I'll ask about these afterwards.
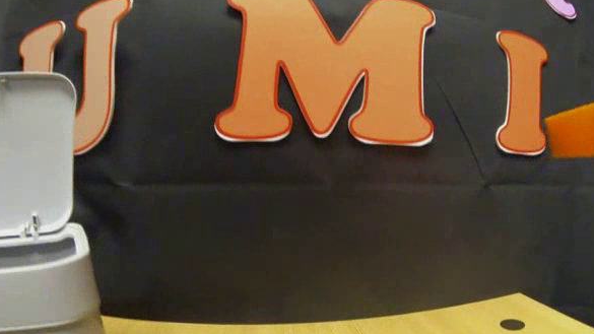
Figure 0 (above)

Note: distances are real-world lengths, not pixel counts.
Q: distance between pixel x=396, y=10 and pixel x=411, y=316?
Somewhere around 0.704 m.
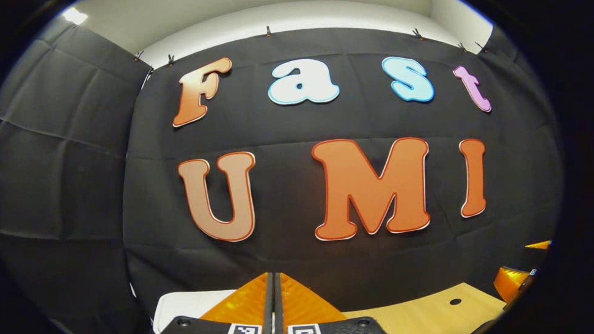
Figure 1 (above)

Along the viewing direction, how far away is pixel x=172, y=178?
0.325 m from the camera.
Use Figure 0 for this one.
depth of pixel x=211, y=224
It's roughly 0.546 m from the lens.
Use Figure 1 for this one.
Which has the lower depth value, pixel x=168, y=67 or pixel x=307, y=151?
Pixel x=307, y=151, by the look of it.
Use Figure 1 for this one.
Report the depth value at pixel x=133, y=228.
Roughly 0.321 m.
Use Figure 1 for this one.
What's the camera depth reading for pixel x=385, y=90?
Somewhere near 0.282 m.
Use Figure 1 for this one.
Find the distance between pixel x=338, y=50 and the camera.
The camera is 0.304 m from pixel x=338, y=50.
